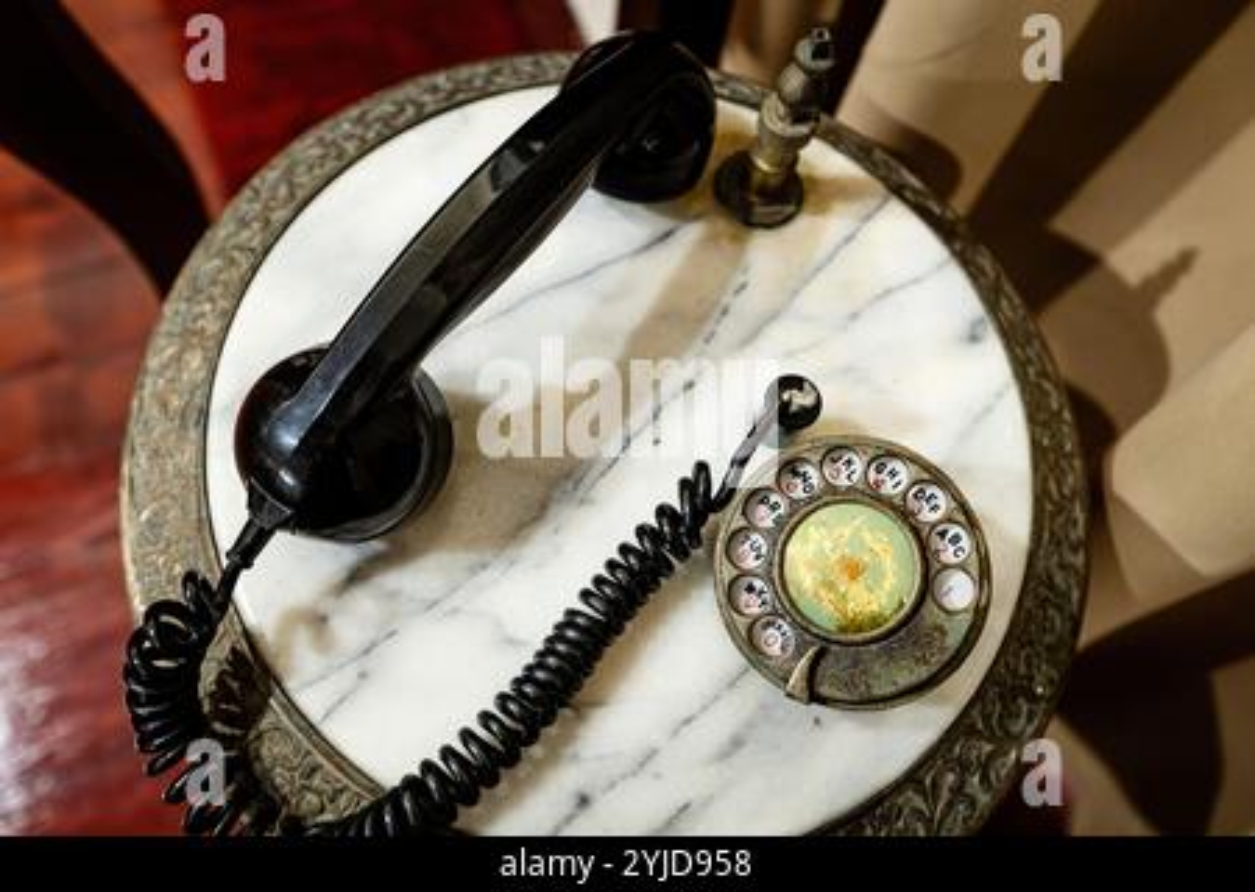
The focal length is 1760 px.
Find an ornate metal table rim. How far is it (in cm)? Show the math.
Pixel: (305, 748)
Edge pixels: (146, 363), (1083, 597)
Apparent size = sqrt((1083 - 146)**2 + (597 - 363)**2) = 966 px
True size ~ 33.3 cm
Distance = focal length * true size / apparent size = 1760 * 33.3 / 966 = 60.7 cm
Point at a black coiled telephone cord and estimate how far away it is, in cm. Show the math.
Pixel: (486, 740)
Edge pixels: (146, 767), (815, 411)
Apparent size = sqrt((815 - 146)**2 + (767 - 411)**2) = 758 px
True size ~ 24.3 cm
Distance = focal length * true size / apparent size = 1760 * 24.3 / 758 = 56.4 cm
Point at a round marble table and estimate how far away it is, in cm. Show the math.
Pixel: (559, 517)
Edge pixels: (140, 400), (1077, 550)
Apparent size = sqrt((1077 - 140)**2 + (550 - 400)**2) = 949 px
True size ~ 32.8 cm
Distance = focal length * true size / apparent size = 1760 * 32.8 / 949 = 60.8 cm
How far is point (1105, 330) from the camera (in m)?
0.795
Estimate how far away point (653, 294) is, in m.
0.628
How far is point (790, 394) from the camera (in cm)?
58.0
